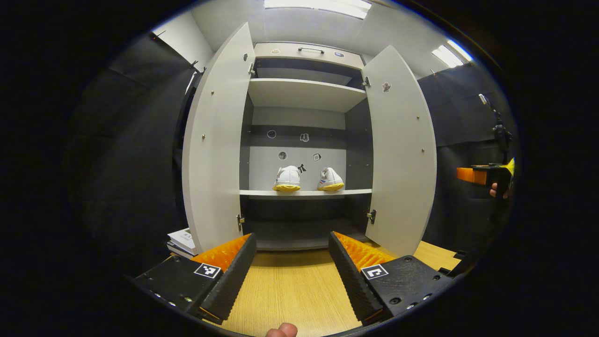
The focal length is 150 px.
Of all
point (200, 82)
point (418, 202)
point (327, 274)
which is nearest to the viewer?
point (200, 82)

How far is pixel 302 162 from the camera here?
2.454ft

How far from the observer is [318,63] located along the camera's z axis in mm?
516

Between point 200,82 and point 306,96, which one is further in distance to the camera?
point 306,96

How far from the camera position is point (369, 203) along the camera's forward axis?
512 mm

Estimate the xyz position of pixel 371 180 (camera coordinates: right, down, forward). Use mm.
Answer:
(278, 44, 520)

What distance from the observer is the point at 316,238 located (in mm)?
510

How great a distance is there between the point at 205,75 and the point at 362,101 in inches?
24.45

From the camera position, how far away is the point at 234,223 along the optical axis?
39.0 centimetres

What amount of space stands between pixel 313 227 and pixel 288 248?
0.647 feet

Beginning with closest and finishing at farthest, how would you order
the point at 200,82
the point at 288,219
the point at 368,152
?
1. the point at 200,82
2. the point at 368,152
3. the point at 288,219

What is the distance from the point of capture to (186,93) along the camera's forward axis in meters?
0.73

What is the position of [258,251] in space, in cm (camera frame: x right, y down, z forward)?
(-18.1, 41.3, 56.6)

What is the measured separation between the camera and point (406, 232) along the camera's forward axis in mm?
306

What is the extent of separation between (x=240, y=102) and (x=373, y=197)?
591mm

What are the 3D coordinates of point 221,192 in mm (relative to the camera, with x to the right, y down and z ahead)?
(-178, 58, 312)

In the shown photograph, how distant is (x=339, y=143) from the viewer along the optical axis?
770 millimetres

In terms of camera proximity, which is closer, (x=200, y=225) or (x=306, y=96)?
(x=200, y=225)

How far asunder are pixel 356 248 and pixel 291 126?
70.7 centimetres

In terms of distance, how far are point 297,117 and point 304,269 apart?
0.78 m

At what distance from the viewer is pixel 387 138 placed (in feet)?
1.39

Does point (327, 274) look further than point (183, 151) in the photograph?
Yes

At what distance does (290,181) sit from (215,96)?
12.25 inches
